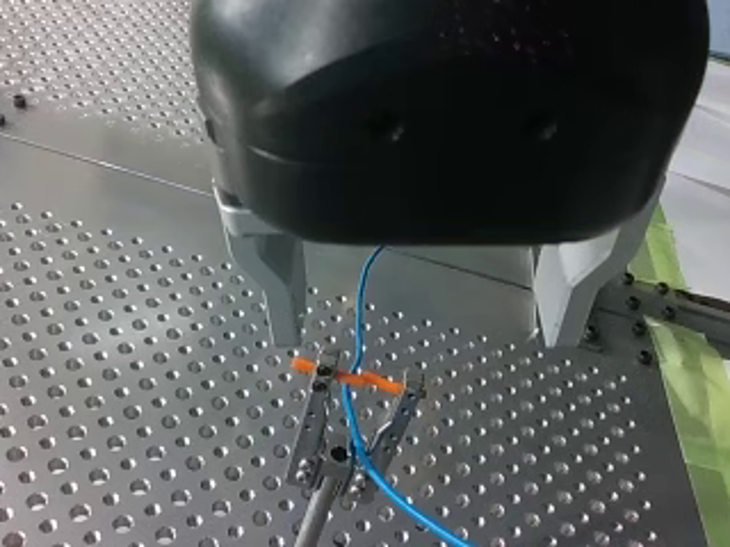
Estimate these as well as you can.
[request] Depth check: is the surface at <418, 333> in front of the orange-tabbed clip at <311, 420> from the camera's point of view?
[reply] no
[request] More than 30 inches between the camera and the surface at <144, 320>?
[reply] no
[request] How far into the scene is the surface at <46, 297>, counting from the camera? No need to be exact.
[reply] Roughly 41 centimetres from the viewpoint.
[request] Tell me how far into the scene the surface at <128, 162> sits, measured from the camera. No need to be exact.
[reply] It's roughly 52 centimetres from the lens.
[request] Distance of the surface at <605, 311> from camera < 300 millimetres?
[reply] no
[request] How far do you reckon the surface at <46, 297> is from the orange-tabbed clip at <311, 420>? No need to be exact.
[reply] 26 centimetres
